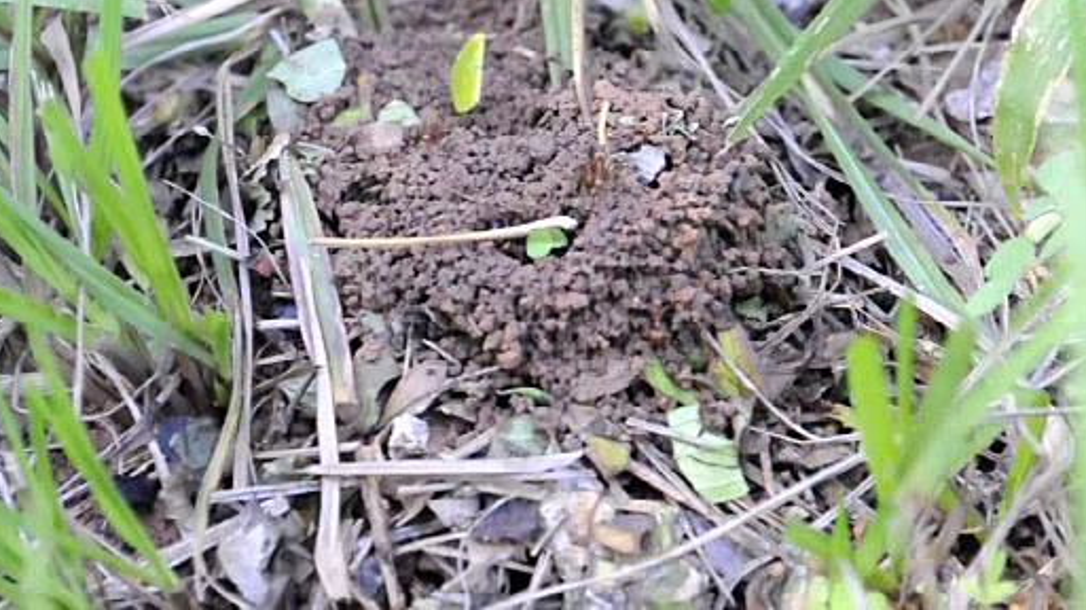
### In this picture, how far from the camera is the small green leaf located at 706,458?
A) 76.5 cm
B) 36.5 cm
C) 17.4 cm
B) 36.5 cm

### From the camera, how far is the small plant shoot located at 468,75?
A) 14.8 cm
B) 24.6 cm
C) 40.9 cm
C) 40.9 cm

### What's the camera depth reading for the green grass blade located at 96,469?
A) 47.4 cm
B) 32.3 cm
B) 32.3 cm

### Estimate the camera's range to the broken stem located at 447,238.
A) 170.3 cm
B) 37.5 cm
C) 79.9 cm
D) 17.6 cm
B) 37.5 cm

### How far from the camera would you say the pile of dirt located at 545,174 is?
A) 82.9 cm
B) 38.4 cm
C) 178.7 cm
D) 17.8 cm
B) 38.4 cm

### What's the depth to pixel 445,32?
A) 151.7 cm
B) 80.7 cm
C) 42.9 cm
C) 42.9 cm

